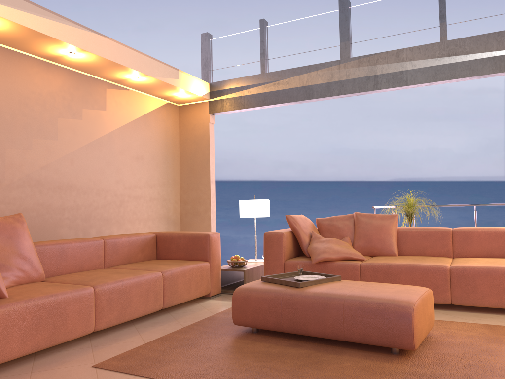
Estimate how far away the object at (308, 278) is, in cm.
329.9
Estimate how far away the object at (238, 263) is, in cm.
483.3
